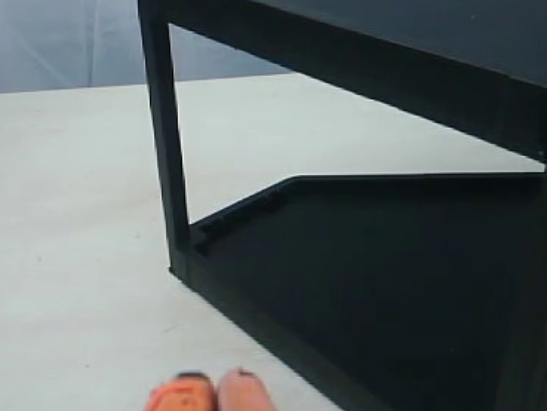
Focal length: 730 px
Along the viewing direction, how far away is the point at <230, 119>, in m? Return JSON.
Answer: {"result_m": 0.64}
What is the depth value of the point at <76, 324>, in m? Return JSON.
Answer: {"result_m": 0.40}
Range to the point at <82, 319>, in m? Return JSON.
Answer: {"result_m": 0.40}
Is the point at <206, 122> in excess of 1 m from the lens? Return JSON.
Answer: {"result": false}
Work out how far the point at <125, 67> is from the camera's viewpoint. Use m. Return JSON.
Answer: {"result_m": 0.84}
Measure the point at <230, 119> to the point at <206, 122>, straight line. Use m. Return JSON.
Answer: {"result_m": 0.02}
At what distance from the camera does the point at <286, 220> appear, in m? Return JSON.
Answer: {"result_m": 0.47}
